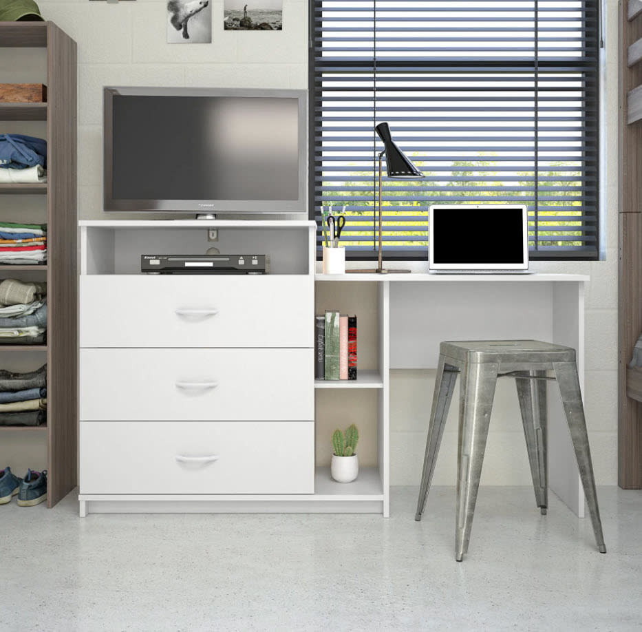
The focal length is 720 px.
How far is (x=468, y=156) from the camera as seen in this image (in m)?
2.98

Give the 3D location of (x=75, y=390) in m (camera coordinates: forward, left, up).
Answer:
(2.84, 0.97, -0.29)

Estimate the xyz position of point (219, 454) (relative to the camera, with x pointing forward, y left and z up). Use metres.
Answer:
(2.46, 0.35, -0.47)

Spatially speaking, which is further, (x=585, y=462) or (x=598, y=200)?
(x=598, y=200)

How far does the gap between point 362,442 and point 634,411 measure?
3.55 feet

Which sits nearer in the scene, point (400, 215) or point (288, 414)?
point (288, 414)

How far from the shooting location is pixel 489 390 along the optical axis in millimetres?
2102

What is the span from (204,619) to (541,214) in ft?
6.83

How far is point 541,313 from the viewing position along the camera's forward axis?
2842mm

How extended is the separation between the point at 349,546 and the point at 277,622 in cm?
54

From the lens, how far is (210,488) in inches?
97.0

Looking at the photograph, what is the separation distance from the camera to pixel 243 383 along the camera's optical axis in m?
2.46

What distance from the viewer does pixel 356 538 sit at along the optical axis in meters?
2.28

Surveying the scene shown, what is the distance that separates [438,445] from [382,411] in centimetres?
23

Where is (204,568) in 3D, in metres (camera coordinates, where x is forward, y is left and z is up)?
(2.03, 0.33, -0.71)

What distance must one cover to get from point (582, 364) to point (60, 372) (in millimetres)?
1856

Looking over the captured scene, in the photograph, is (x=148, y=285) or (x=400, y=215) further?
(x=400, y=215)

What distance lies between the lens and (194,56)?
288 centimetres

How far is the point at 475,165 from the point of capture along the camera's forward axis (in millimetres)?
2977

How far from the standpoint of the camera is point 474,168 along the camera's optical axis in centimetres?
297

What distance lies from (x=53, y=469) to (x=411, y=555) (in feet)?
4.39
